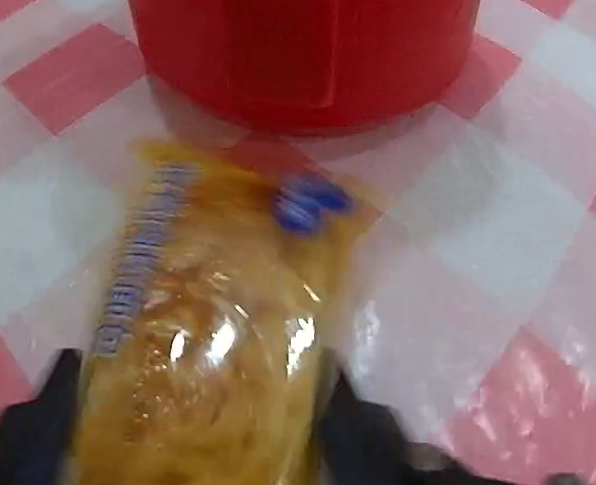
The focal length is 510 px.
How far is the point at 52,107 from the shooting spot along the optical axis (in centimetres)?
18.6

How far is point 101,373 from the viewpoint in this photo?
0.312 ft

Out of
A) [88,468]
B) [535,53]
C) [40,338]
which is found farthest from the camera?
[535,53]

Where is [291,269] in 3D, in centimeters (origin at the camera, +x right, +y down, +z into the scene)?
(-0.1, 0.6, 11.2)

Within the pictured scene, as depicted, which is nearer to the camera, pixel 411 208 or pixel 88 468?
pixel 88 468

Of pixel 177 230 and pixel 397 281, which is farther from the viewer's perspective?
pixel 397 281

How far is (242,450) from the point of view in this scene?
9.1 cm

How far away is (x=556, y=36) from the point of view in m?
0.224

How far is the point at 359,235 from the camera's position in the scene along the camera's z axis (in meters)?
0.159

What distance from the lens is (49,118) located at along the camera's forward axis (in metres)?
0.182

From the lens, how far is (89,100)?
0.188 m

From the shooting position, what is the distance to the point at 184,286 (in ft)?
0.348

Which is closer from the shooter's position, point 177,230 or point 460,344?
point 177,230

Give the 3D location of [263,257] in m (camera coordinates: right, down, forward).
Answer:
(-0.008, 0.003, 0.112)

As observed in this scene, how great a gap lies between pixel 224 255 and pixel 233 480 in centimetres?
4.8

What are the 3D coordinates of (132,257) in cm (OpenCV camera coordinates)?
(-3.7, 0.3, 10.8)

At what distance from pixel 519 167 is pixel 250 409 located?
13.6 cm

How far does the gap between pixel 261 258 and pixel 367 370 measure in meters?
0.049

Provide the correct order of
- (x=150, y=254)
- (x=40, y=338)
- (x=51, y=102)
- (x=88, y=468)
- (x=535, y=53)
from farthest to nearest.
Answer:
(x=535, y=53), (x=51, y=102), (x=40, y=338), (x=150, y=254), (x=88, y=468)

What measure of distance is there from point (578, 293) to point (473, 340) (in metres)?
0.044

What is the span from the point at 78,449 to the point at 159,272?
0.042 metres

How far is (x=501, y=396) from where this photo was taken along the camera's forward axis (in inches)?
5.22

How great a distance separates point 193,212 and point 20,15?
0.662ft
